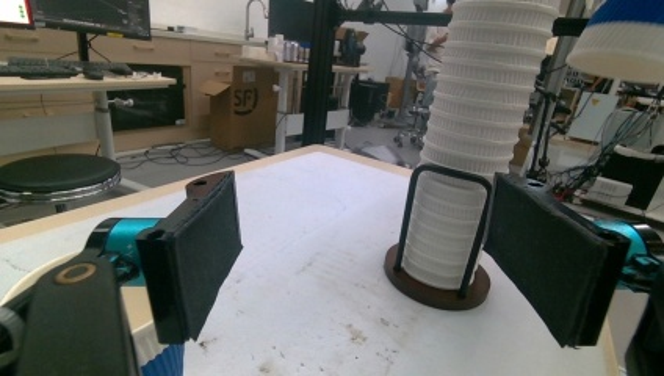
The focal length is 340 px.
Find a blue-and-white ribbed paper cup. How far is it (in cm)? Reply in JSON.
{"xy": [619, 49], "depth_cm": 23.9}
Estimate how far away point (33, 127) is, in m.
1.517
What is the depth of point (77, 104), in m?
1.874
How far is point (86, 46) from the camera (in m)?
1.629
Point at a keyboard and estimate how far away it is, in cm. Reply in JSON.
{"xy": [25, 72], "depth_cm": 118.6}
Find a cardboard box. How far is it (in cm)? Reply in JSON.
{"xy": [243, 97], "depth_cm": 255.2}
